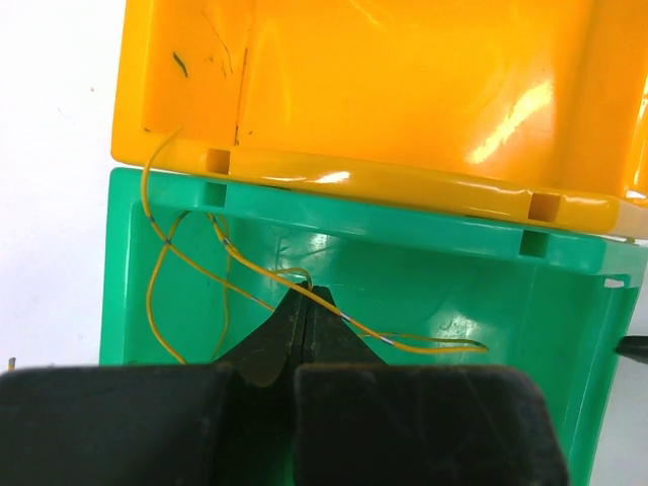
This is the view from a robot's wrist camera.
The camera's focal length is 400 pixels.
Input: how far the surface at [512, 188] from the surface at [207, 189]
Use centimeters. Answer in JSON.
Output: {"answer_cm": 8.4}
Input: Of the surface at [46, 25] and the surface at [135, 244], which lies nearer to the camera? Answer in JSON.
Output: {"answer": "surface at [135, 244]"}
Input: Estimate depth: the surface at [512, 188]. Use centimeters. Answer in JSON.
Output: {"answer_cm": 10.1}
